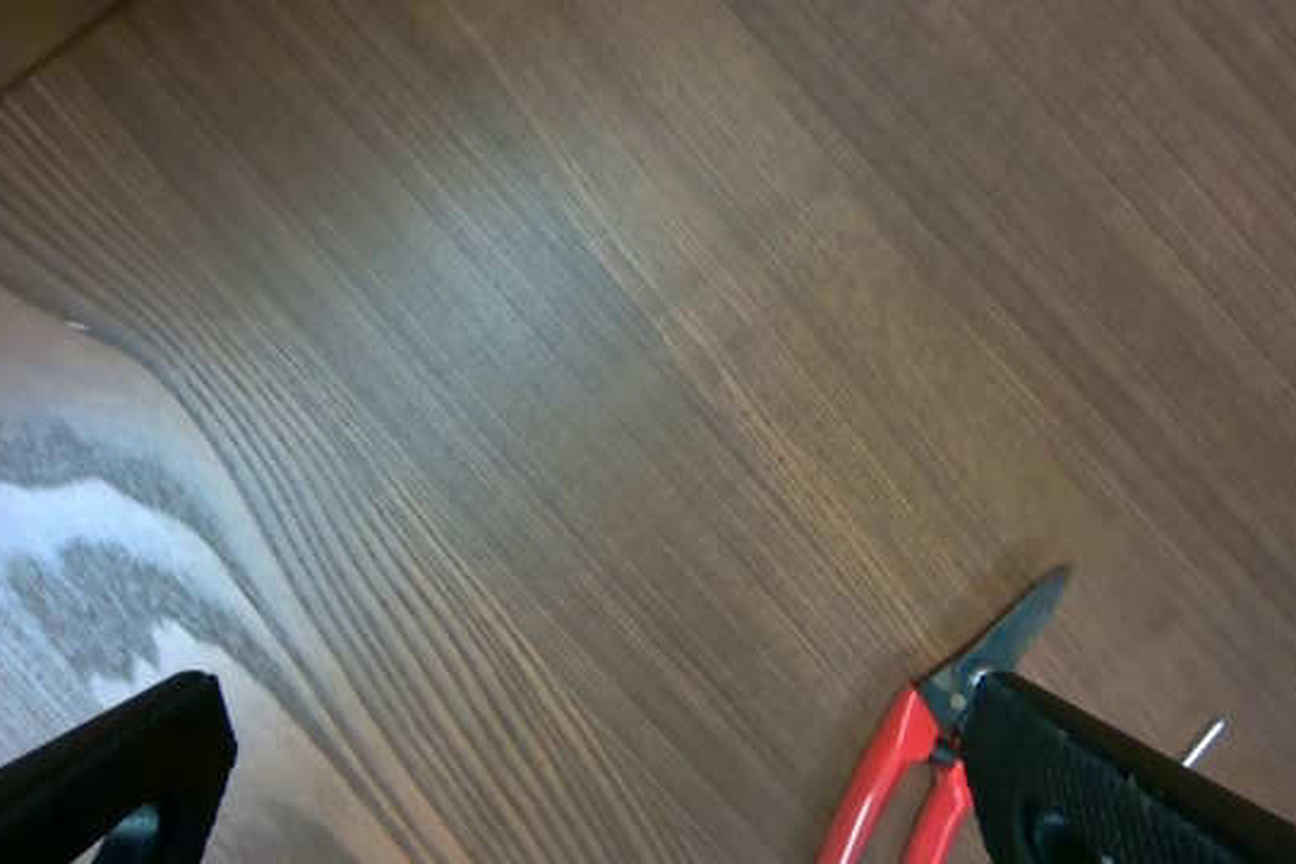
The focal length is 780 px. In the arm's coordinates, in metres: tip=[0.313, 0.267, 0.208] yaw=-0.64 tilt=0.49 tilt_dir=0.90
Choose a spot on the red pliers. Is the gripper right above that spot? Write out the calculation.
Red pliers: pixel (920, 728)
Where the gripper would land: (589, 537)
Offset right in the image ≈ 0.132 m
Offset up in the image ≈ -0.073 m
Image right, in the arm's axes = (cos(yaw), sin(yaw)) = (cos(-0.64), sin(-0.64)) = (0.802, -0.597)
Image up, in the arm's axes = (-sin(yaw), cos(yaw)) = (0.597, 0.802)
Move = offset right × image right + offset up × image up = 0.132 × (0.802, -0.597) + (-0.073) × (0.597, 0.802) = (0.062, -0.137) m
Target = tip + move = (0.313, 0.267) + (0.062, -0.137) = (0.375, 0.130) m
Length of the move = √(0.062² + (-0.137)²) = 0.150 m
Lined up (within 0.02 m)? 0.150 ≥ 0.02, so no
